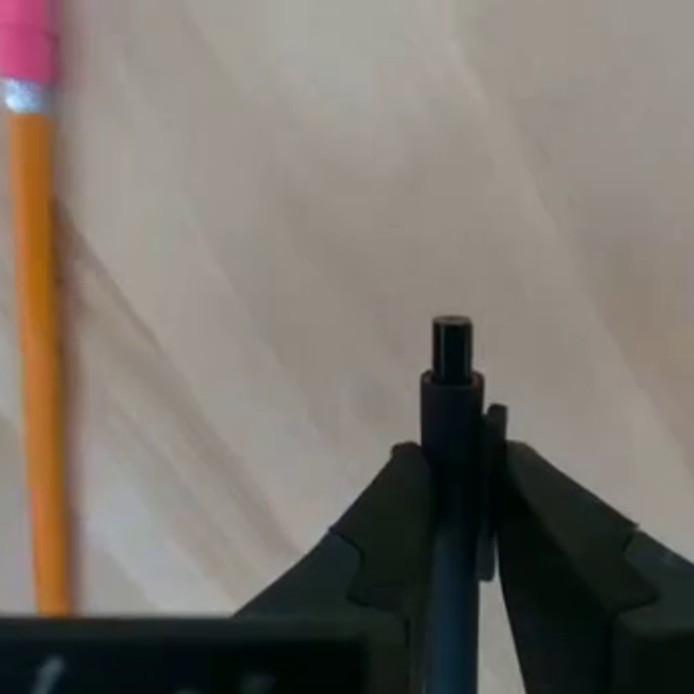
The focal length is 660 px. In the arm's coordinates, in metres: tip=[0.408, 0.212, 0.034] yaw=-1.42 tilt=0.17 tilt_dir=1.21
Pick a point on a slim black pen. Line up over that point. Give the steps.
Slim black pen: pixel (452, 377)
Going straight down, the gripper lands at: (468, 476)
Offset right in the picture ≈ -0.002 m
Offset up in the picture ≈ 0.020 m
Picture right, in the arm's axes = (cos(yaw), sin(yaw)) = (cos(-1.42), sin(-1.42)) = (0.150, -0.989)
Picture up, in the arm's axes = (-sin(yaw), cos(yaw)) = (0.989, 0.150)
Move = offset right × picture right + offset up × picture up = -0.002 × (0.150, -0.989) + 0.020 × (0.989, 0.150) = (0.019, 0.005) m
New position = tip + move = (0.408, 0.212) + (0.019, 0.005) = (0.427, 0.217) m
Distance to move = √(0.019² + 0.005²) = 0.01965 m
Lined up to begin with (within 0.02 m)? 0.01965 < 0.02, so yes
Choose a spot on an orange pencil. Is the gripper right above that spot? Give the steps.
Orange pencil: pixel (33, 349)
Going straight down, the gripper lands at: (468, 476)
Offset right in the picture ≈ -0.105 m
Offset up in the picture ≈ 0.008 m
Picture right, in the arm's axes = (cos(yaw), sin(yaw)) = (cos(-1.42), sin(-1.42)) = (0.150, -0.989)
Picture up, in the arm's axes = (-sin(yaw), cos(yaw)) = (0.989, 0.150)
Move = offset right × picture right + offset up × picture up = -0.105 × (0.150, -0.989) + 0.008 × (0.989, 0.150) = (-0.008, 0.105) m
New position = tip + move = (0.408, 0.212) + (-0.008, 0.105) = (0.400, 0.317) m
Distance to move = √((-0.008)² + 0.105²) = 0.105 m
Lined up (within 0.02 m)? 0.105 ≥ 0.02, so no
